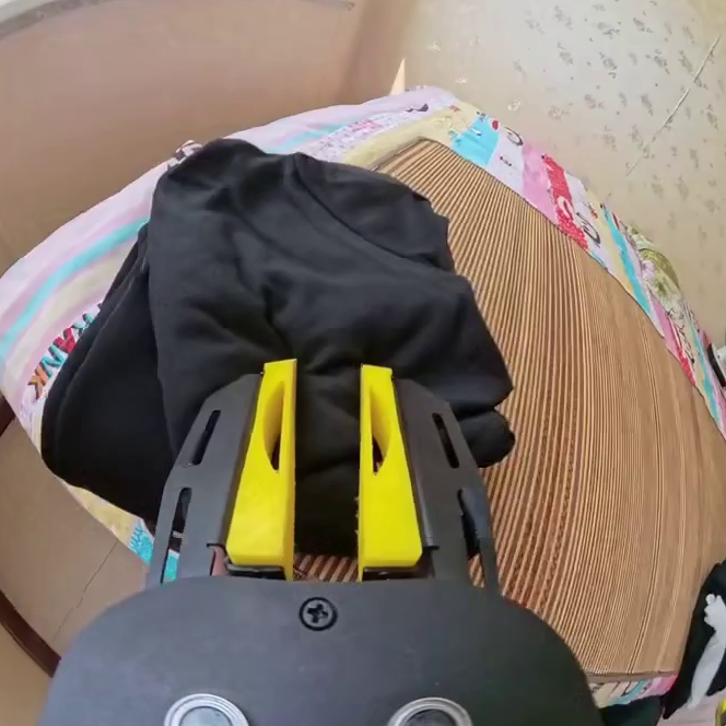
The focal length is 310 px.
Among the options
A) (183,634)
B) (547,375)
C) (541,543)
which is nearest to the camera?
(183,634)

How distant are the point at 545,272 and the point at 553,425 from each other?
287 millimetres

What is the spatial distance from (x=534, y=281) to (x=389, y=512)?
461 mm

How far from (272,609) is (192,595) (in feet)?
0.051

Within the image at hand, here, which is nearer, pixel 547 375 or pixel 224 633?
pixel 224 633

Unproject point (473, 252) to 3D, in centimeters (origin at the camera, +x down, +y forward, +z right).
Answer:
(-14.8, 38.7, 15.0)

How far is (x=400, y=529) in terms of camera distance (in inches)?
2.61

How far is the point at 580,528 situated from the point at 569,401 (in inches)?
5.67

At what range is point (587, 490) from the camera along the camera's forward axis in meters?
0.268

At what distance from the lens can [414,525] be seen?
67 mm

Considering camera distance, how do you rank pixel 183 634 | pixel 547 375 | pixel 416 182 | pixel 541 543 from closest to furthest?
pixel 183 634, pixel 541 543, pixel 547 375, pixel 416 182

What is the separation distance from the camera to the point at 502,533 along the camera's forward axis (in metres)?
0.211

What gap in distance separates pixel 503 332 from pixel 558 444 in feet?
0.437

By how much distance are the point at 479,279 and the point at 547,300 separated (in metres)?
0.141

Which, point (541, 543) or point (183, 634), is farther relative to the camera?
point (541, 543)

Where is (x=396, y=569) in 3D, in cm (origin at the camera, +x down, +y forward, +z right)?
(4.6, 6.0, 0.8)

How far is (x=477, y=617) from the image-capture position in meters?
0.044

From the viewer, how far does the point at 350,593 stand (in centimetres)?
4.7

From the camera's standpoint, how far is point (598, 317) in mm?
466

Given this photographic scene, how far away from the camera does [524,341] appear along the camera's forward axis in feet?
1.101

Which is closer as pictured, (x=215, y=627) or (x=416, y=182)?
(x=215, y=627)

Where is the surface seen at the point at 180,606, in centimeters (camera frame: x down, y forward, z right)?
(4.5, 3.9, -3.2)

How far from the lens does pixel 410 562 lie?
0.060m
